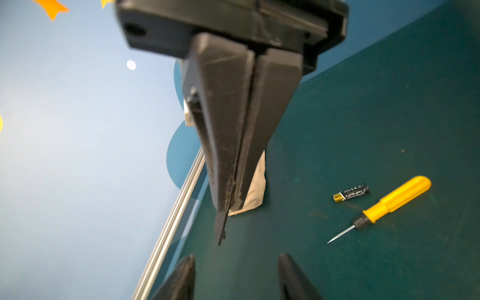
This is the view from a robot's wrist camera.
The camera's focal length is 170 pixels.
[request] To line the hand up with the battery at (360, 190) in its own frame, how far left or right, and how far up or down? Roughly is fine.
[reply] 19 cm right; 6 cm down
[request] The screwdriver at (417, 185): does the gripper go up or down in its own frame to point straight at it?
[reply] down
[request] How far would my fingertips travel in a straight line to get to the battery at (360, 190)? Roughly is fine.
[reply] ~25 cm
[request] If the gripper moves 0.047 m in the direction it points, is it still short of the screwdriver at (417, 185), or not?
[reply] yes
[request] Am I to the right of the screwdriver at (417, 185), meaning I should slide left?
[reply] no
